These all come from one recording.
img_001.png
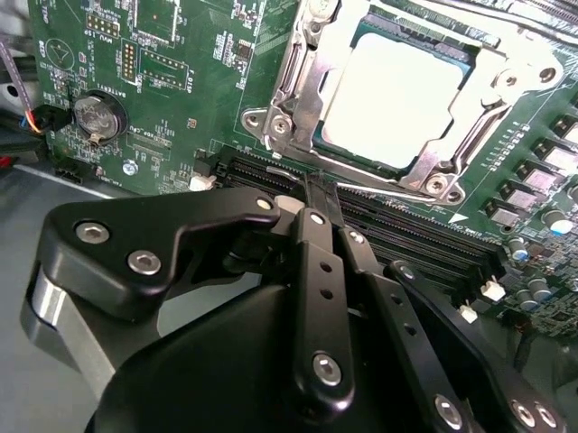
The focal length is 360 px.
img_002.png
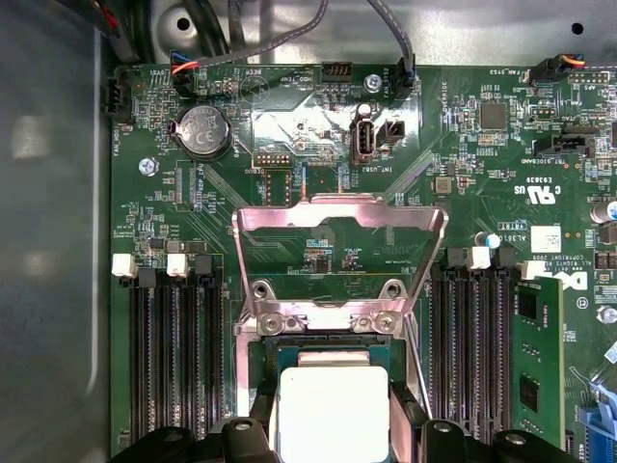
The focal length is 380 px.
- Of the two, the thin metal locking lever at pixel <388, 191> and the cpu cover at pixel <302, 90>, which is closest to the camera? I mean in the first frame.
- the cpu cover
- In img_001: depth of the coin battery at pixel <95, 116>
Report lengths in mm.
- about 156 mm
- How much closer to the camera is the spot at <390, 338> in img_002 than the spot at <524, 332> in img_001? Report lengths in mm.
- 37 mm
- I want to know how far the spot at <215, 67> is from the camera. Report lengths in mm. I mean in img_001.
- about 141 mm
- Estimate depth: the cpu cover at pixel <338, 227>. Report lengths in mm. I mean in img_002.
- about 161 mm
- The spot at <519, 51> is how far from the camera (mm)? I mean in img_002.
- about 177 mm
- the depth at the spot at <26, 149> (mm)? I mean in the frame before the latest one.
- about 170 mm
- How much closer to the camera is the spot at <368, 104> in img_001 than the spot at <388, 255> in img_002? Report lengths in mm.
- 30 mm
